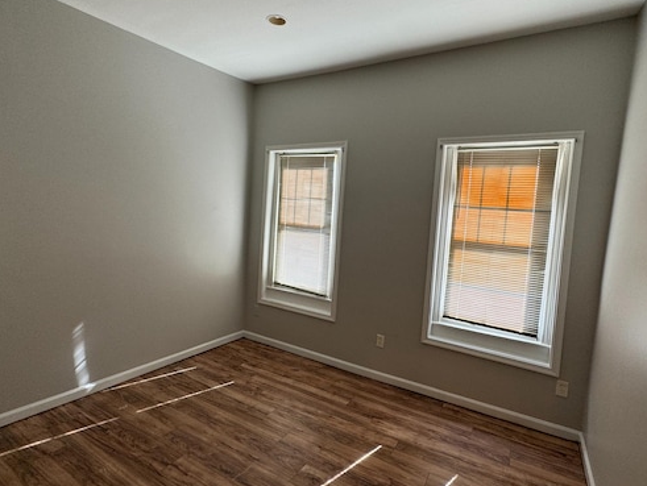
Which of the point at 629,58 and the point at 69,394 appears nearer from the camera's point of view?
the point at 629,58

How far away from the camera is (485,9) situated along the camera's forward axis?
207cm

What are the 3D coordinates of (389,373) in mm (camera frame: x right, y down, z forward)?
(585, 1147, 2959)

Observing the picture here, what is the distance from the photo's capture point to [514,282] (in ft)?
8.19

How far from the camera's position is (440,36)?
2410 mm

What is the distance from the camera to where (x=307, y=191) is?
3520mm

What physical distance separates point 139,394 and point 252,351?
113cm

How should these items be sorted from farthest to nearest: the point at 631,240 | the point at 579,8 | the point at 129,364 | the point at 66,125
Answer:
the point at 129,364 → the point at 66,125 → the point at 579,8 → the point at 631,240

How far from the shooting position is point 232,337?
3.79 metres

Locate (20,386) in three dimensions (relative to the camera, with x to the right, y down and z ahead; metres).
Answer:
(-1.98, 0.94, 2.29)

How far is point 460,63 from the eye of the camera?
2.56m

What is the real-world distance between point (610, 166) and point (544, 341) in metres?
1.25

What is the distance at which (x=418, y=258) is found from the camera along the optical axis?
2774mm

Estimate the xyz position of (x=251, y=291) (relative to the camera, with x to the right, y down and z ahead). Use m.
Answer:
(-0.81, 0.55, 3.86)

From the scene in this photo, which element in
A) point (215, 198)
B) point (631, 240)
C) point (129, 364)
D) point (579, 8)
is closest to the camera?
point (631, 240)

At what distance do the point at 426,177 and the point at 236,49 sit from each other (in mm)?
1901

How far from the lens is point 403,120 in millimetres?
2804

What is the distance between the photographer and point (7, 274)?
2187 mm

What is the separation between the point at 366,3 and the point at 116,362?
10.5 ft

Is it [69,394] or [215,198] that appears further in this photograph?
[215,198]

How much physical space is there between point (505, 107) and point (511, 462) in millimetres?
2366

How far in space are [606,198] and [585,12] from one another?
1143 millimetres

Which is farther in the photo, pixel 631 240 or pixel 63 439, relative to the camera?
pixel 63 439
